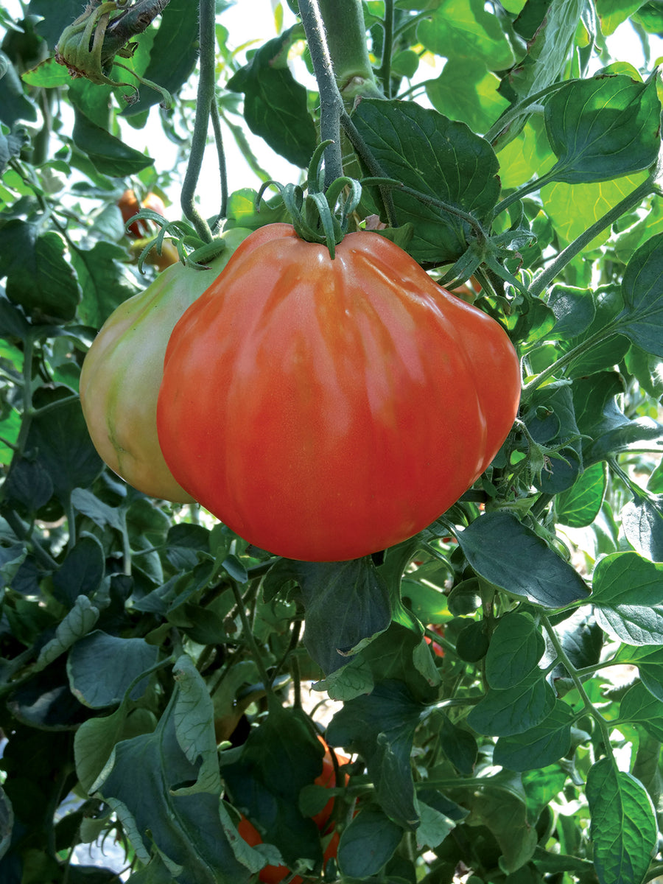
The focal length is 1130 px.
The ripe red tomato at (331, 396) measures 9.3 cm across.
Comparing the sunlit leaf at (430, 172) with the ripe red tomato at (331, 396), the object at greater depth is the sunlit leaf.
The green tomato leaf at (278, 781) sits 46.0 cm from the camera.
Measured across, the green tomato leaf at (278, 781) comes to 3.9 cm.
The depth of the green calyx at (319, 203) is 28.4 cm.
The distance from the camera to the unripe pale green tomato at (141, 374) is 34.8 cm.
